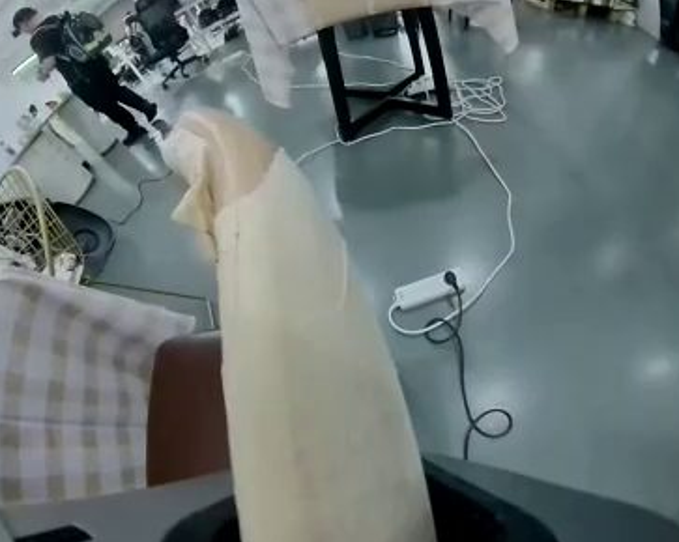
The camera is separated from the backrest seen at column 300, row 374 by 65 mm.
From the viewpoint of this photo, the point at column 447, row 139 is 1048 mm away.
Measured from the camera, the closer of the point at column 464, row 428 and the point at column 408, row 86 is the point at column 464, row 428.
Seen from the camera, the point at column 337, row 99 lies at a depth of 1053 mm.
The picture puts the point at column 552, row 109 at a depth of 1006 mm.
